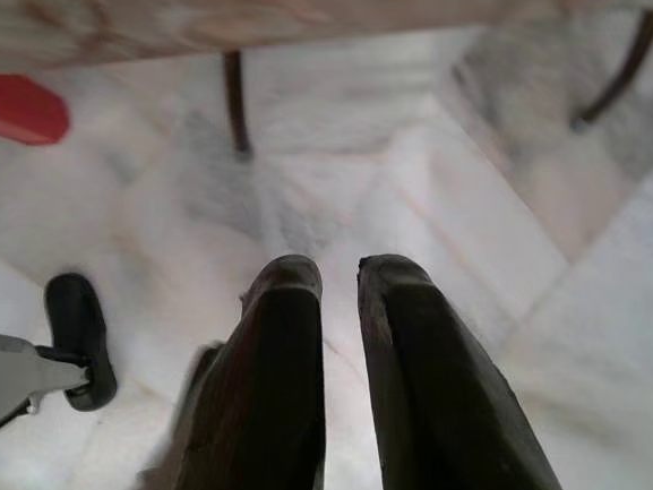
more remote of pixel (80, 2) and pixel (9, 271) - pixel (9, 271)
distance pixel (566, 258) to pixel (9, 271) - 79.7 centimeters
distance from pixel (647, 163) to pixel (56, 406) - 91.3 centimeters
